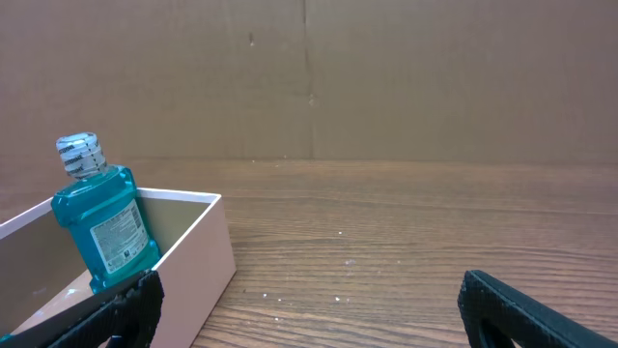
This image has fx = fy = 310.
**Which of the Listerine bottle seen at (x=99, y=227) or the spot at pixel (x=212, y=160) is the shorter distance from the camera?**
the Listerine bottle seen at (x=99, y=227)

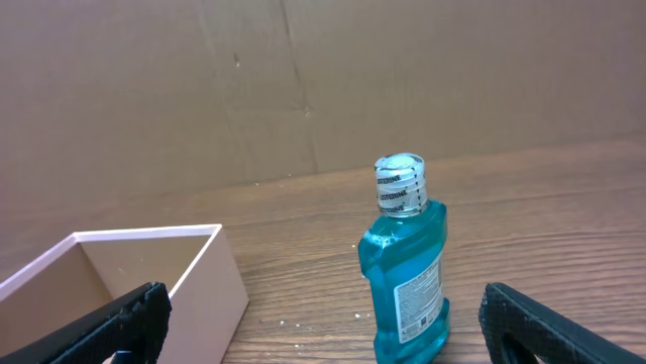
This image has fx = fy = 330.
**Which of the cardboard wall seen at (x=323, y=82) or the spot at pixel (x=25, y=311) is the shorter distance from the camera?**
the spot at pixel (x=25, y=311)

